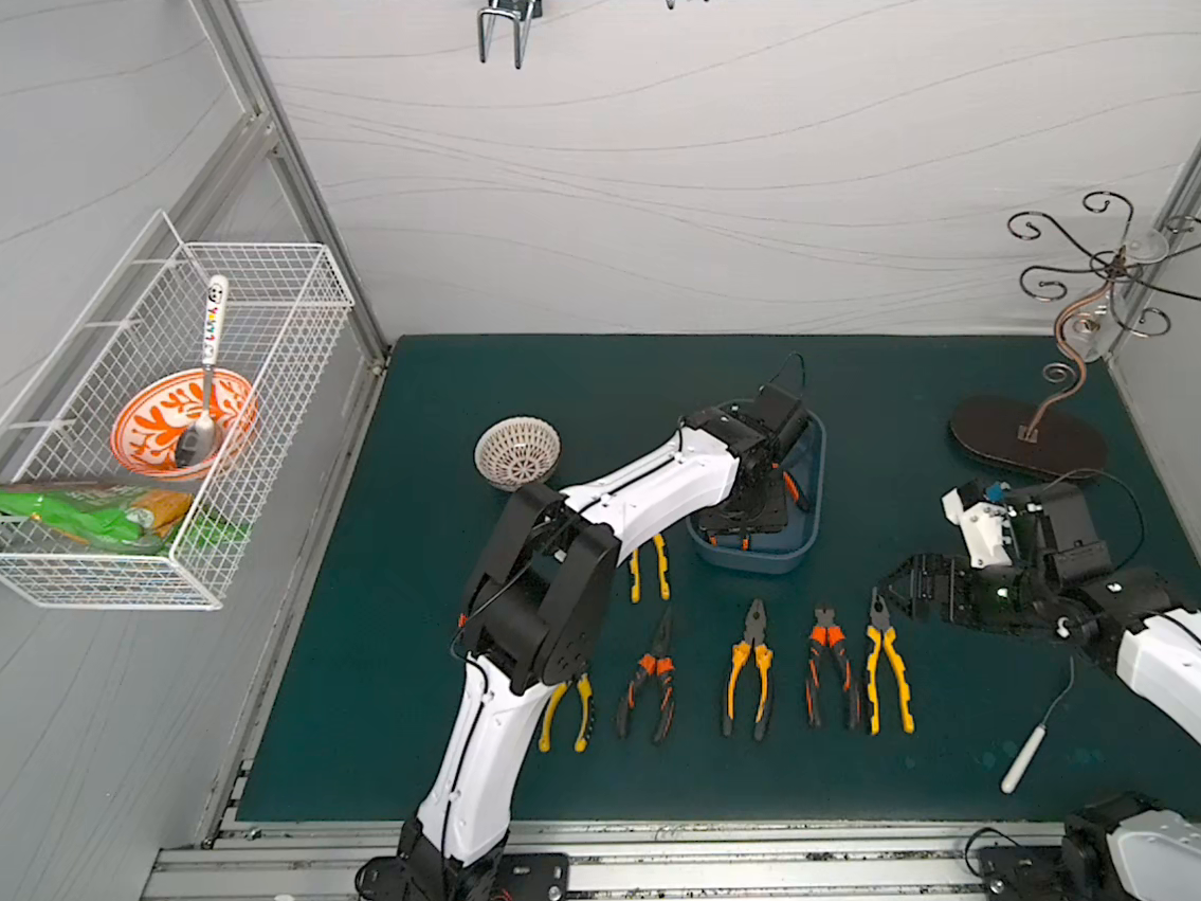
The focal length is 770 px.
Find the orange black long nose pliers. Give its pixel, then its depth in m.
(650, 666), 0.889 m
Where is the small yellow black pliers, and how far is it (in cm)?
(880, 634), 91.4 cm
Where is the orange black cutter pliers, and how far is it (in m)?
(826, 635), 0.913 m
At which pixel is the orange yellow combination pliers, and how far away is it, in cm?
(754, 642), 90.8 cm
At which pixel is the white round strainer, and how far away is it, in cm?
(519, 453), 108.2 cm
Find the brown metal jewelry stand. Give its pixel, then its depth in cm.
(995, 430), 111.0 cm
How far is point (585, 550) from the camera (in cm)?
54.7
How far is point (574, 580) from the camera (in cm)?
54.6
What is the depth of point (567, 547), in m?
0.543
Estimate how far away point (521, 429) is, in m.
1.079
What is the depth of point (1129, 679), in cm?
57.3
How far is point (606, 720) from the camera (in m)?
0.854
